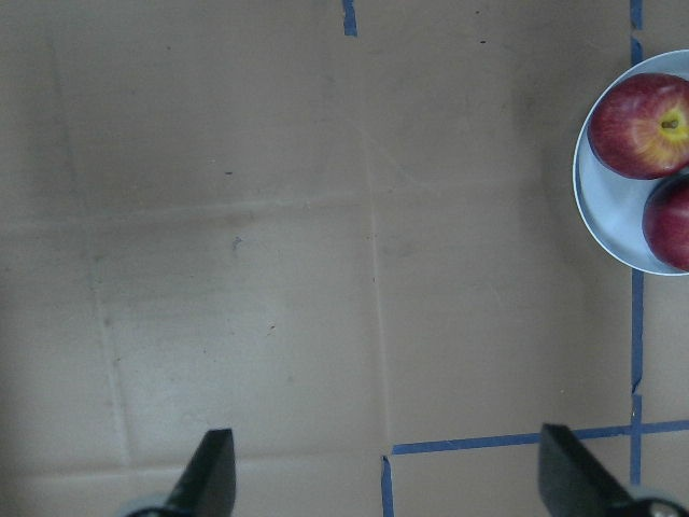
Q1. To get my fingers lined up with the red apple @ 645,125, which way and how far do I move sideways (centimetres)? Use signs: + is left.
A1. -20.1

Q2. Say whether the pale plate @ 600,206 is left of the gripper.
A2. No

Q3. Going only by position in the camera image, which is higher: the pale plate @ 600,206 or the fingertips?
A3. The pale plate @ 600,206

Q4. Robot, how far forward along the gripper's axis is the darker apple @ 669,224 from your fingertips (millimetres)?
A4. 242

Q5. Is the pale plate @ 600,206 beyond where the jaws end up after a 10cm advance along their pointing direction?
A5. Yes

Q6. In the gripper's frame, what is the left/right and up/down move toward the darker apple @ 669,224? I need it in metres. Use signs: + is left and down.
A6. [-0.241, -0.058]

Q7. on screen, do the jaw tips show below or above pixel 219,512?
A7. Above

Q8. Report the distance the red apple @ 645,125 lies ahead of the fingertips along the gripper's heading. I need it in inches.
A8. 8.4

